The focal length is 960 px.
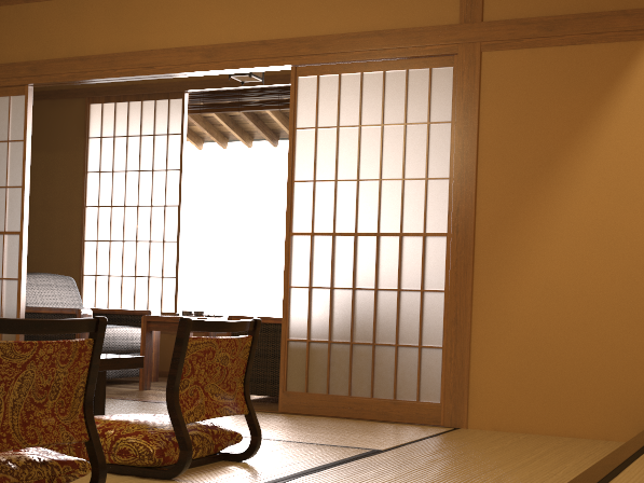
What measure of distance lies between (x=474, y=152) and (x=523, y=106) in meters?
0.34

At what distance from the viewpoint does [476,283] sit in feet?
15.9

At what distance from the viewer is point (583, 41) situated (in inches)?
185

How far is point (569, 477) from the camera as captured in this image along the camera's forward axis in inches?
135

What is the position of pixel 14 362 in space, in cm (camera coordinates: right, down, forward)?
(-80, 32, 255)

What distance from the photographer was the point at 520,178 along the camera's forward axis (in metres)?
4.79

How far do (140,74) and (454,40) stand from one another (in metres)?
1.99

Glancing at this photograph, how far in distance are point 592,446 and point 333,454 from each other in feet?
4.15

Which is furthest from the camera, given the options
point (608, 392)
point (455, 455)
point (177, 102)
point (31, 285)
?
point (177, 102)

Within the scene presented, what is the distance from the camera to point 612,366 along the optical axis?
4503 mm

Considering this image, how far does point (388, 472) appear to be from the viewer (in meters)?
3.44

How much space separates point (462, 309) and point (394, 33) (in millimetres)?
1514

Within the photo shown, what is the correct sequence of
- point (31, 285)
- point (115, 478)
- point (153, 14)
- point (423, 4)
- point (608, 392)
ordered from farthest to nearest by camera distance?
point (31, 285)
point (153, 14)
point (423, 4)
point (608, 392)
point (115, 478)

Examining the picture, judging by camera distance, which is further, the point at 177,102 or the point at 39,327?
the point at 177,102

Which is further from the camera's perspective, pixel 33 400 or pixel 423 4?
pixel 423 4

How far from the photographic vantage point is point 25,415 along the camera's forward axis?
2.60 m

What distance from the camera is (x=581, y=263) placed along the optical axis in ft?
15.1

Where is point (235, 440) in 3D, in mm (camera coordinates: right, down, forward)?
(-329, 760, 3645)

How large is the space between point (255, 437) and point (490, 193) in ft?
6.45

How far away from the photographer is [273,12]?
5.53 metres

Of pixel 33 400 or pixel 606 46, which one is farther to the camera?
pixel 606 46

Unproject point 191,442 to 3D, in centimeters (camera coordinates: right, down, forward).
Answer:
(-43, 67, 319)

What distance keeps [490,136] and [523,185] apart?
0.32 meters
